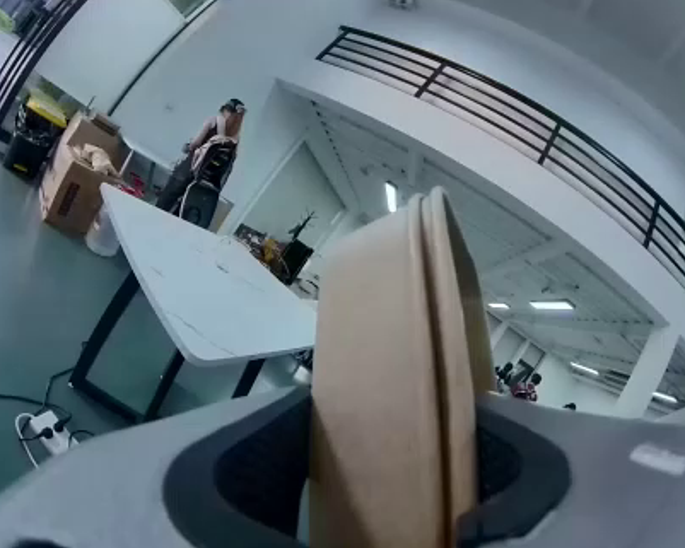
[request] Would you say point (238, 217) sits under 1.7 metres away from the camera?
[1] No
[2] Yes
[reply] 1
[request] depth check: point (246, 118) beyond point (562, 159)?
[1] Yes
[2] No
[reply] 1
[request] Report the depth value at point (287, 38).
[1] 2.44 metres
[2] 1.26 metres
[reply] 1
